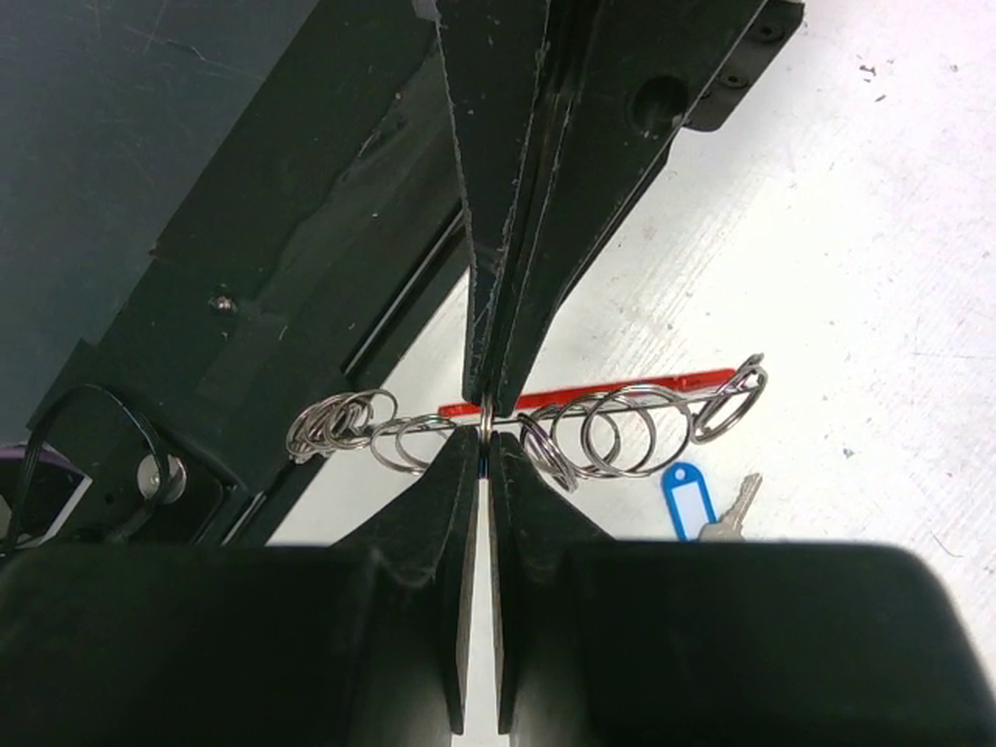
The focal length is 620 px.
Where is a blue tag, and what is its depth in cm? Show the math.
Position in the image: (687, 494)
Endpoints: (668, 507), (709, 493)
Size in pixels = √((709 − 668)² + (507 − 493)²) = 43 px
Actual size ≈ 2.3 cm
Depth = focal length × actual size ÷ size in pixels = 620 × 2.3 ÷ 43 = 33.2 cm
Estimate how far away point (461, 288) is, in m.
0.340
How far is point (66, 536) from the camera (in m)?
0.347
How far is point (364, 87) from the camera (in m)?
0.340
